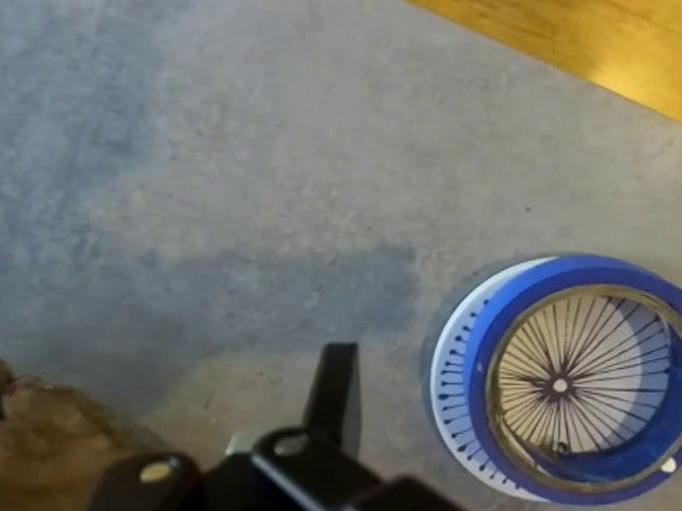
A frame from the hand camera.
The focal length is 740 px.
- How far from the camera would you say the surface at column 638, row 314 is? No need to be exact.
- Roughly 278 mm
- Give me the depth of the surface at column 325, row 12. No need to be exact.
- Roughly 283 mm
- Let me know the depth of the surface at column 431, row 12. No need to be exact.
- Roughly 281 mm
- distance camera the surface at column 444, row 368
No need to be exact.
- Roughly 294 mm
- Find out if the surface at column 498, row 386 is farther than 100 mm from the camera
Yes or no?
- Yes
